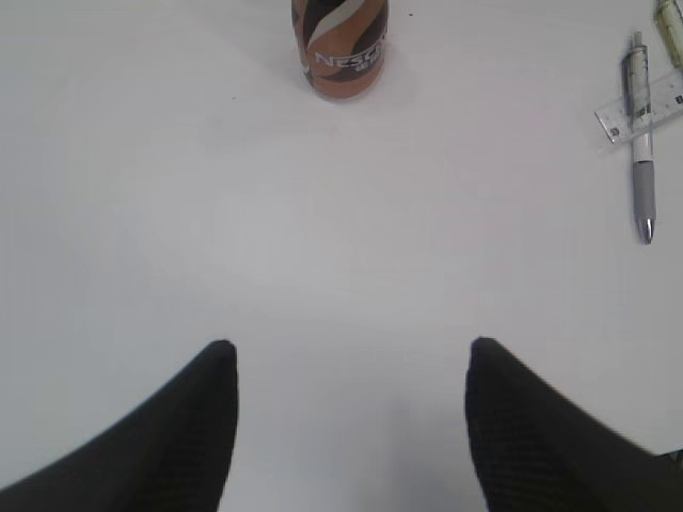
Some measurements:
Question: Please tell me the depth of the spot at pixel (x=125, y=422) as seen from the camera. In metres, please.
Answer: approximately 0.08 metres

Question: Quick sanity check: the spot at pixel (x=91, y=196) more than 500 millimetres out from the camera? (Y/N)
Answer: N

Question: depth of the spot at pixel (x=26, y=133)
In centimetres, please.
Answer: approximately 38 centimetres

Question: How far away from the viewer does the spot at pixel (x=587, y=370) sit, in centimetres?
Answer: approximately 35 centimetres

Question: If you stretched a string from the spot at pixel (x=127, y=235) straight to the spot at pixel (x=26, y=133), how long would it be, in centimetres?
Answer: approximately 11 centimetres

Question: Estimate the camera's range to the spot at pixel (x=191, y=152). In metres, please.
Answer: approximately 0.38 metres

